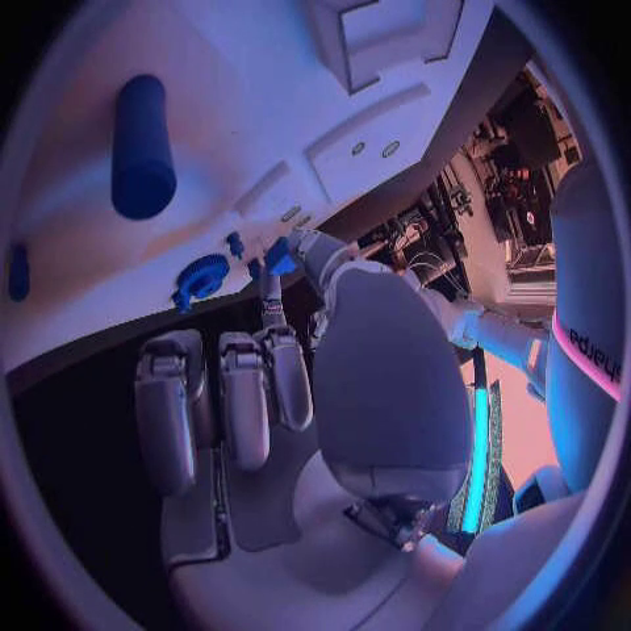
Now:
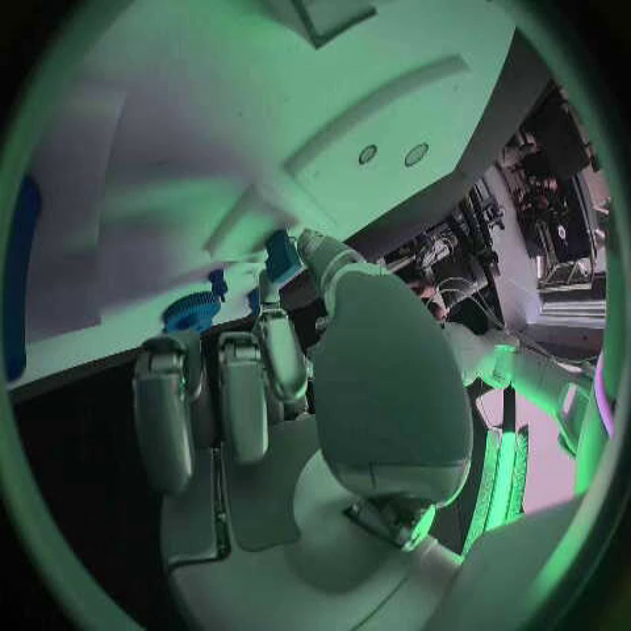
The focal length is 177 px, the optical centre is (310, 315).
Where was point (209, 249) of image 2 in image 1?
[239, 209]
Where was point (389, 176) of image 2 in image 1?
[370, 164]
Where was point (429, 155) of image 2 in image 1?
[400, 149]
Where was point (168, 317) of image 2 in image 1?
[185, 277]
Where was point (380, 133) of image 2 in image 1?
[368, 134]
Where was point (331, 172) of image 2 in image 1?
[334, 159]
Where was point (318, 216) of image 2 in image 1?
[317, 192]
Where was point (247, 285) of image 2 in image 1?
[250, 254]
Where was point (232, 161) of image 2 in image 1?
[276, 142]
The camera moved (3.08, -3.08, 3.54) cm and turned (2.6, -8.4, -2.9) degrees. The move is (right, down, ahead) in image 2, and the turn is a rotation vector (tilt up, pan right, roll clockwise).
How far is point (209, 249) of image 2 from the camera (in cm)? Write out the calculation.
Match in image 1: (239, 209)
Lens distortion: too large to triangulate
Depth by eye ~ 10.1 cm
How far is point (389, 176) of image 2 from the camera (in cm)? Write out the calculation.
Match in image 1: (370, 164)
Lens distortion: too large to triangulate
Depth by eye ~ 11.6 cm
